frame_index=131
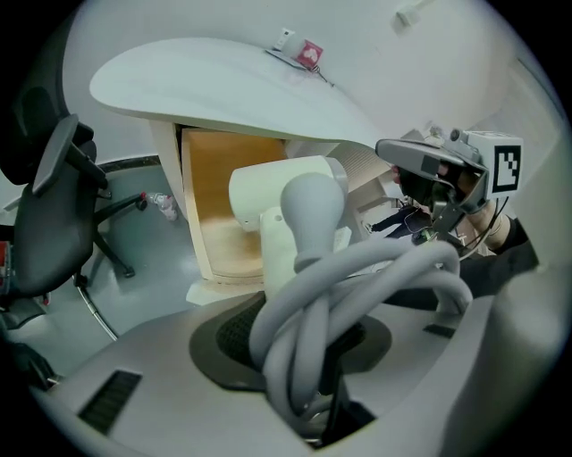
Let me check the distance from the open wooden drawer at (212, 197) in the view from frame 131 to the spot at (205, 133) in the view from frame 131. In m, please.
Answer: 0.139 m
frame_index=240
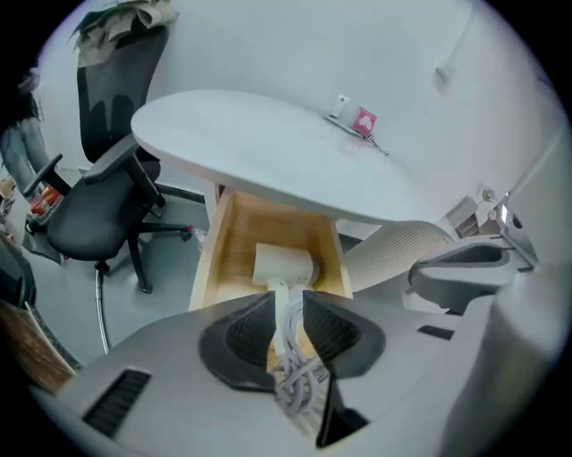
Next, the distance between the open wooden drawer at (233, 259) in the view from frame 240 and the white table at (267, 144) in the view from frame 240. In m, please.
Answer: 0.228 m
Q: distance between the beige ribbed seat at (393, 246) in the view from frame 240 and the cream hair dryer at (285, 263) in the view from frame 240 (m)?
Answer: 0.601 m
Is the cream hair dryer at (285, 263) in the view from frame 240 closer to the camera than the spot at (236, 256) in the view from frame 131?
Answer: yes
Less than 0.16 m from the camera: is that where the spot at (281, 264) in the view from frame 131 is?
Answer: yes
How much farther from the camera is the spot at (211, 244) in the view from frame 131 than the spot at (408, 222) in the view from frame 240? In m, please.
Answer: 0.154 m
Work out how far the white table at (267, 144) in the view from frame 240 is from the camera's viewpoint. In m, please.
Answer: 0.090 m
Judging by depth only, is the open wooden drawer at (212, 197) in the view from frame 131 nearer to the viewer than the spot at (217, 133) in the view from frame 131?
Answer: no
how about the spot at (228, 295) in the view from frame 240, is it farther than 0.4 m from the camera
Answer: no
